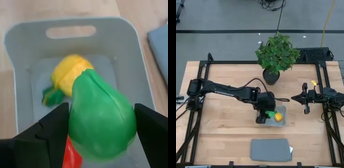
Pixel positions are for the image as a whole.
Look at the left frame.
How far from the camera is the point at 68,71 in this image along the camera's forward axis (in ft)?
0.580

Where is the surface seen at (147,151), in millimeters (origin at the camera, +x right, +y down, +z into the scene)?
(37, 40, 86)

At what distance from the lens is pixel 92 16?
0.251 m

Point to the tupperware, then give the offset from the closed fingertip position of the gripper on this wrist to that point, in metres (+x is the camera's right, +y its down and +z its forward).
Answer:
(27, 29), offset (-0.073, -0.076, 0.047)

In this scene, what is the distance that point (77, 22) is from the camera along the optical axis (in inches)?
6.25

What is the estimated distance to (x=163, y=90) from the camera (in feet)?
0.752

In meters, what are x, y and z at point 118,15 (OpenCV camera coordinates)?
(0.059, -0.117, 0.256)

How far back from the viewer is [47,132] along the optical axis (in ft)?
0.216

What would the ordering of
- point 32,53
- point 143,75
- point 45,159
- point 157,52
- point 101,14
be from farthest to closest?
point 101,14, point 157,52, point 32,53, point 143,75, point 45,159

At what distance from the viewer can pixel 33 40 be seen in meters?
0.175

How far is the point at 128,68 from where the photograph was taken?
18.8 cm

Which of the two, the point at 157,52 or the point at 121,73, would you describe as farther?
the point at 157,52

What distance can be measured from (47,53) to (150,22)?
18.5cm

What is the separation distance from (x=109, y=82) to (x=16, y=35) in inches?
5.29

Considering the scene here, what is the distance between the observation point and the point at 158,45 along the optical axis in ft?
0.766

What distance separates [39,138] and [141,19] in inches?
10.45

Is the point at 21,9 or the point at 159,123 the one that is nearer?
the point at 159,123

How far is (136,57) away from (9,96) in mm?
173
